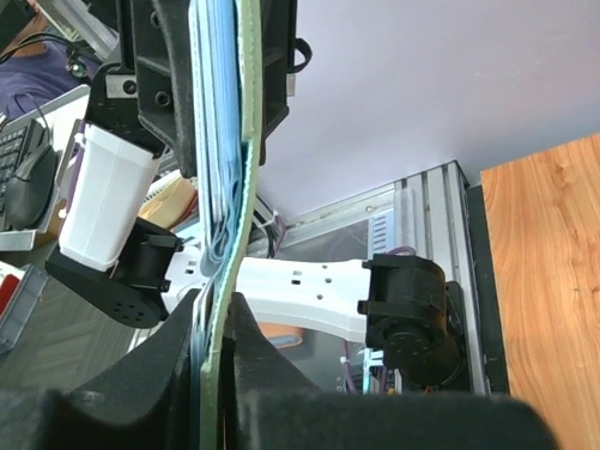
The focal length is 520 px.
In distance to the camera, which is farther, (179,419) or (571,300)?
(571,300)

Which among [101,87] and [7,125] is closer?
[101,87]

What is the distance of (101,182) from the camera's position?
38.2cm

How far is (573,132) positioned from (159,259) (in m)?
0.53

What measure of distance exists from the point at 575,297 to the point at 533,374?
8.9 centimetres

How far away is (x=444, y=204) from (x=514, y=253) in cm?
13.1

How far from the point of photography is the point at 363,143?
0.74m

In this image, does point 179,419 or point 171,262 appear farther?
point 171,262

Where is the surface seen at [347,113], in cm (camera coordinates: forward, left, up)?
(71.0, -6.2, 15.0)

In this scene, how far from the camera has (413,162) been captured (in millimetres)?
758

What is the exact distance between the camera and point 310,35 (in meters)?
0.64

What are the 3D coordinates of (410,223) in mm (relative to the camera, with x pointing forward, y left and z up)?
(717, -145, 2)

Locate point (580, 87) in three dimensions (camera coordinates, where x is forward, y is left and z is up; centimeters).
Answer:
(64.6, -32.4, 16.0)

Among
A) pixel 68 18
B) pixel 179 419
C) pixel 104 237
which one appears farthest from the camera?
pixel 68 18

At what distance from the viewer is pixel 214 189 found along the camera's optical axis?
103 millimetres

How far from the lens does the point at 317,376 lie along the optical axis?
631mm

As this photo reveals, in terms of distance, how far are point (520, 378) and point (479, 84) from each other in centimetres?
35.1

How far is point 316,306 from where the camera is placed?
0.46 meters

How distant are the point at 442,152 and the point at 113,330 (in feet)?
7.44

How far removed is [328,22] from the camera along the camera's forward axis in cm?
62.2

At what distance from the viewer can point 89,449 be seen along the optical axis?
0.136 ft

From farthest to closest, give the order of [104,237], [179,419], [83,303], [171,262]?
[83,303] → [171,262] → [104,237] → [179,419]

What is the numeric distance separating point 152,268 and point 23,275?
11.136ft
